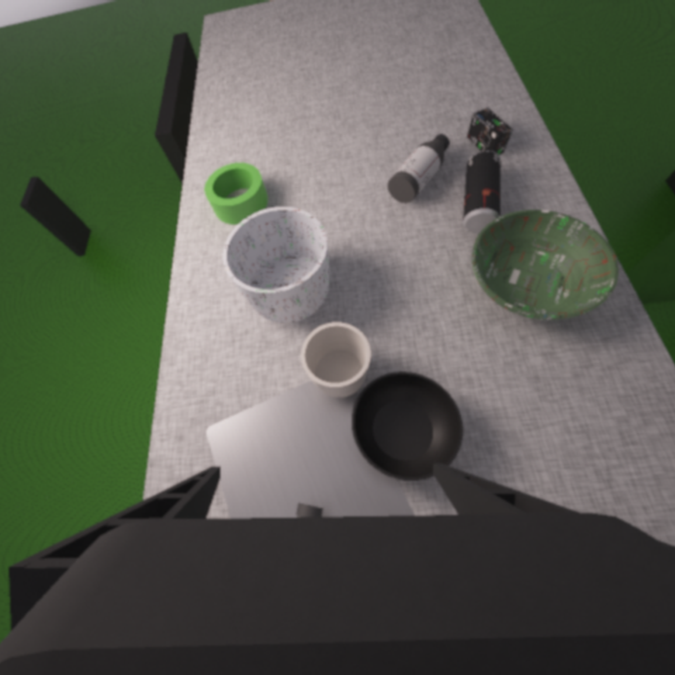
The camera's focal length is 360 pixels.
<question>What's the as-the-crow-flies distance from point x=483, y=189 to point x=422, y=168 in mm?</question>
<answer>104 mm</answer>
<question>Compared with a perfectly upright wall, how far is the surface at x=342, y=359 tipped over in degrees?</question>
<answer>89 degrees</answer>
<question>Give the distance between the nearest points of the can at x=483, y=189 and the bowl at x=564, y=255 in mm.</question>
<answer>12 mm</answer>
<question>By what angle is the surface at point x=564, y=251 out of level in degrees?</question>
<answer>45 degrees</answer>
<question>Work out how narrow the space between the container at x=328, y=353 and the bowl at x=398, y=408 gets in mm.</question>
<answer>9 mm</answer>
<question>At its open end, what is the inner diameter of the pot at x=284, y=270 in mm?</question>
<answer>139 mm</answer>
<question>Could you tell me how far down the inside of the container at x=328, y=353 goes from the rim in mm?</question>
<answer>67 mm</answer>
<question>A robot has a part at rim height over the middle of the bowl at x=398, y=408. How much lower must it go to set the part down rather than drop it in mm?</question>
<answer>42 mm</answer>
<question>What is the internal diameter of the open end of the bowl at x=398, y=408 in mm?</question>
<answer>123 mm</answer>
